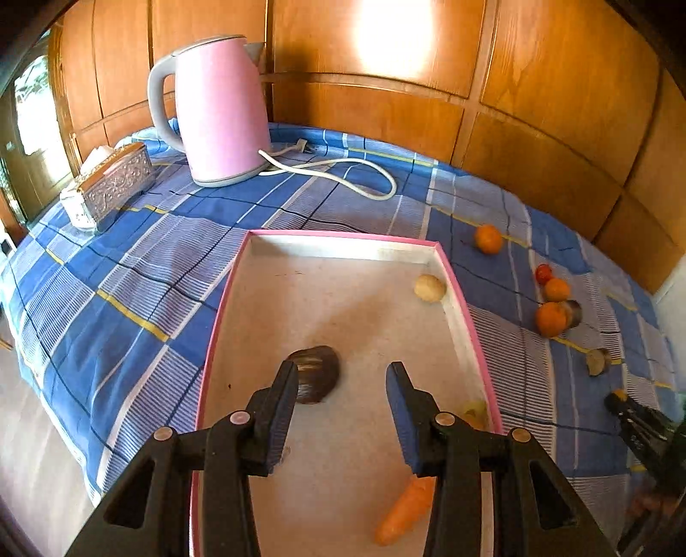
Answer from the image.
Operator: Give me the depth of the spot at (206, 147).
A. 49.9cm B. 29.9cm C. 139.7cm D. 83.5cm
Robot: B
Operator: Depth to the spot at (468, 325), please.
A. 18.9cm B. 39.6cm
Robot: A
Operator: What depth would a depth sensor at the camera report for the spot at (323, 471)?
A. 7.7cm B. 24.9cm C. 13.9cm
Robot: C
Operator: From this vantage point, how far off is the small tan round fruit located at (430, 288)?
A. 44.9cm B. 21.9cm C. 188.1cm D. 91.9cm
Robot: B
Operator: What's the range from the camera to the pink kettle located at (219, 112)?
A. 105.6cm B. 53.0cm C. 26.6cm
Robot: C
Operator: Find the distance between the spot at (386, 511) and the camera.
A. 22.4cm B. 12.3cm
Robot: B
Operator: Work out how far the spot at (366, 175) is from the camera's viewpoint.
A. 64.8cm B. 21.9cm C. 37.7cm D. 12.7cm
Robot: C
